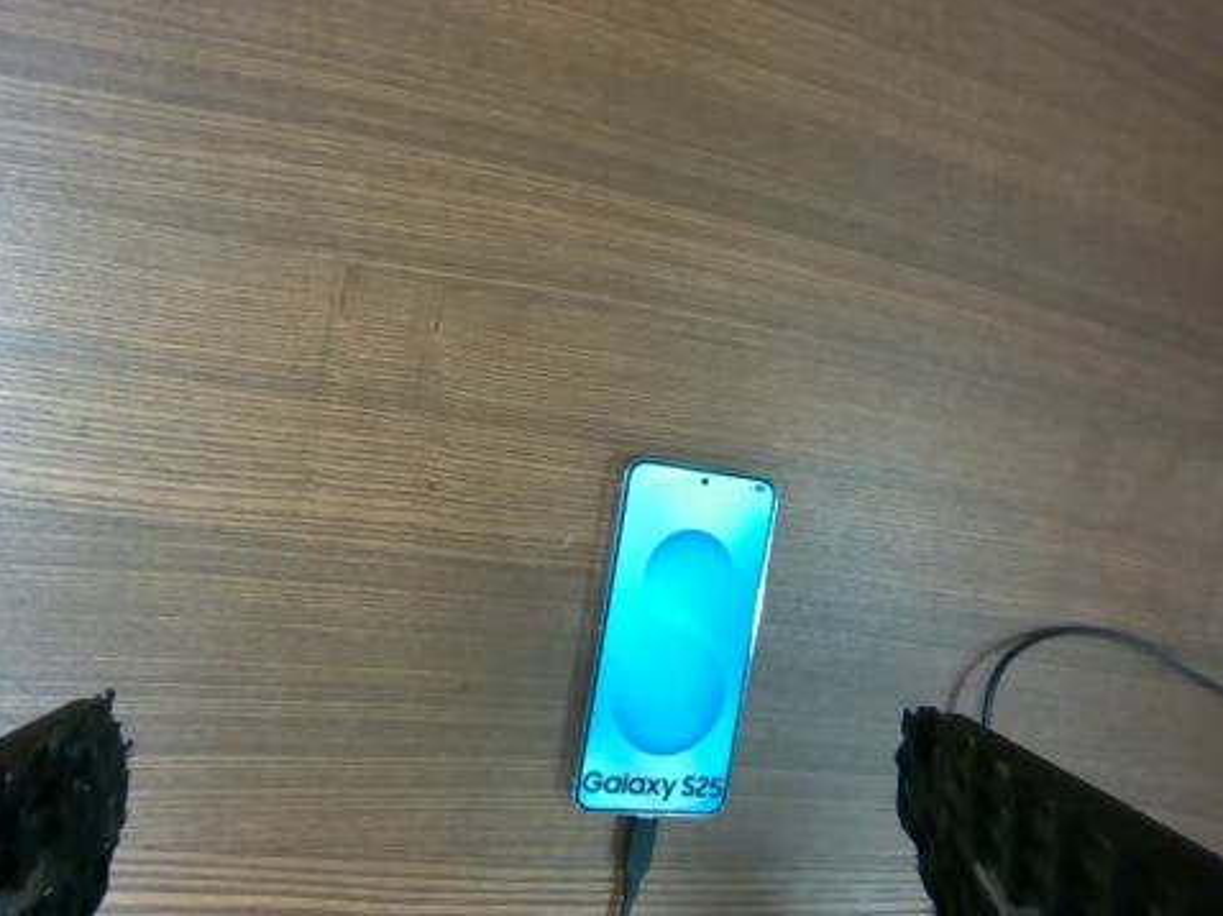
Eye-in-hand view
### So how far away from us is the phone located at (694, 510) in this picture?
Roughly 34 centimetres.

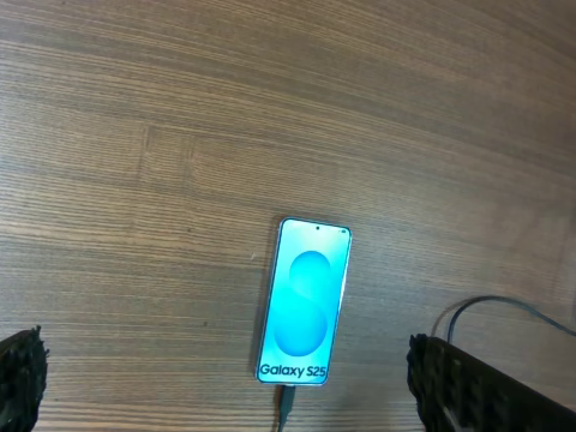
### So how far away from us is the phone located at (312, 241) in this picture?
Roughly 34 centimetres.

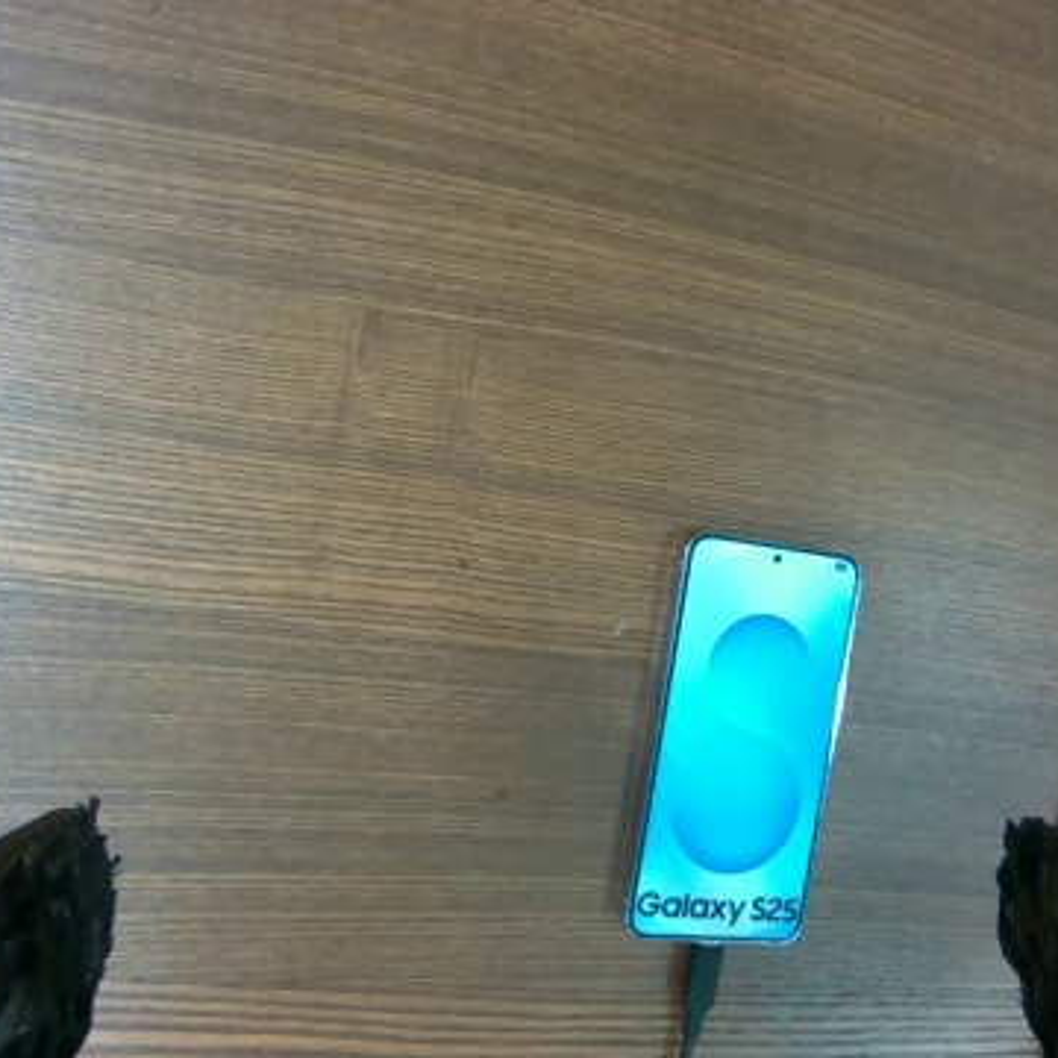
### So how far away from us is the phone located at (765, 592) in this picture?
Roughly 34 centimetres.

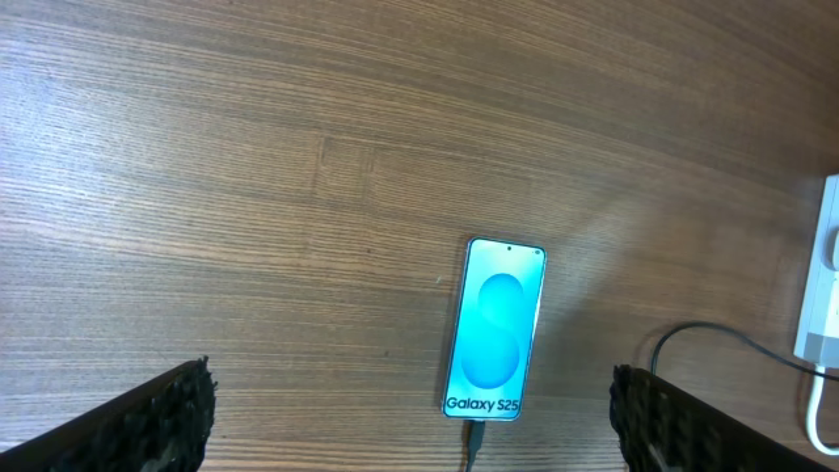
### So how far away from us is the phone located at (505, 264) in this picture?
Roughly 34 centimetres.

